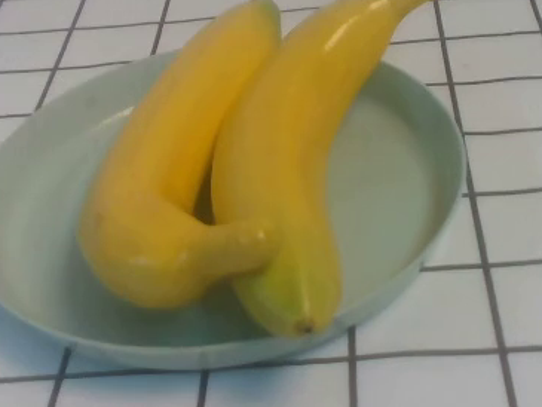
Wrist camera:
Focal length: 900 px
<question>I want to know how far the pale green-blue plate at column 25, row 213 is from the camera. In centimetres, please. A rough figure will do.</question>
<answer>37</answer>
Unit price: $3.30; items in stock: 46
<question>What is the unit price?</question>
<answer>The unit price is $3.30.</answer>
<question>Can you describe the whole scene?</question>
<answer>Two smooth yellow bananas, which may be fake, lie side by side on a shallow pale green dish. The dish sits on a white surface with a grid of dark lines. The image is slightly blurry.</answer>
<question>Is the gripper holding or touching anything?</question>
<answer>No gripper can be seen in the photo, and nothing appears to be held.</answer>
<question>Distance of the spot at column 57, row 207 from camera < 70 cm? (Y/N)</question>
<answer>Y.</answer>
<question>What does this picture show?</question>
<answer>It shows two yellow bananas, possibly fake ones, lying on a pale green dish.</answer>
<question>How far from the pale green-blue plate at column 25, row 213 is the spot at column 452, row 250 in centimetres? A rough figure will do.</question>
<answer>17</answer>
